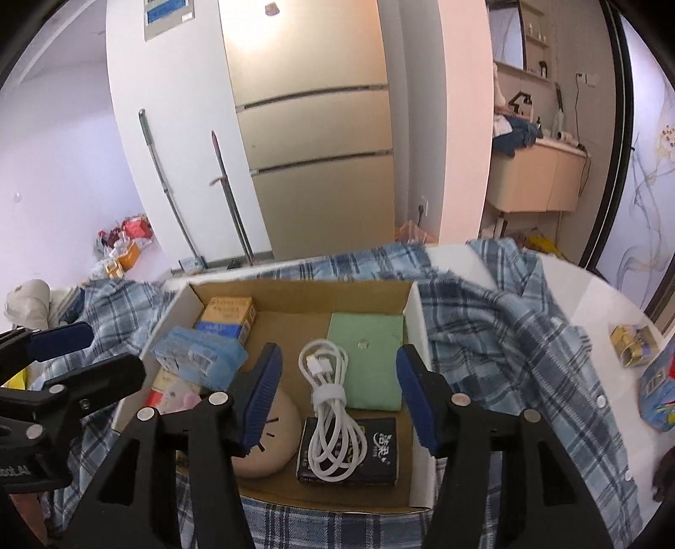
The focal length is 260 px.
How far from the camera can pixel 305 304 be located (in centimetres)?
25.6

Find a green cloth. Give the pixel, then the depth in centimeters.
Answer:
[369,359], 21.0 centimeters

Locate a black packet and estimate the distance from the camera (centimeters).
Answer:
[380, 448], 14.0 centimeters

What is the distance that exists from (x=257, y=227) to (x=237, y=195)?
0.248 m

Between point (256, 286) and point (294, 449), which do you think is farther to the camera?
point (256, 286)

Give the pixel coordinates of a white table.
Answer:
(591, 296)

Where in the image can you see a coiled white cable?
(329, 406)

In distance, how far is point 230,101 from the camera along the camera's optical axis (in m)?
1.036

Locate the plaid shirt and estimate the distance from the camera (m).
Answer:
(506,338), 0.180 m

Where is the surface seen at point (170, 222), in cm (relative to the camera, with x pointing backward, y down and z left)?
(-142.5, -39.0, 109.4)

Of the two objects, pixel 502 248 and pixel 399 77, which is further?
pixel 399 77

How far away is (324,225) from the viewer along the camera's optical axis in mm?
1011

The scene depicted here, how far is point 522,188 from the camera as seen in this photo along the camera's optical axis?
100.6 cm

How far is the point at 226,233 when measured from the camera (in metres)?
1.545

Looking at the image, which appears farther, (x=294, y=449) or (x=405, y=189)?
(x=405, y=189)

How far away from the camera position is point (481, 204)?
3.536ft

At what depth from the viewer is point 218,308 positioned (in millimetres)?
250

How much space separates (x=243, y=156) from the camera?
124.5 cm

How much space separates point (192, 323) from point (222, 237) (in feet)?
4.804

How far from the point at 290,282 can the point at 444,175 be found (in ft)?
3.348

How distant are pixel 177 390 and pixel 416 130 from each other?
1.417 meters

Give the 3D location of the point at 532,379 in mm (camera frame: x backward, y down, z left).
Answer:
(-151, 77, -155)
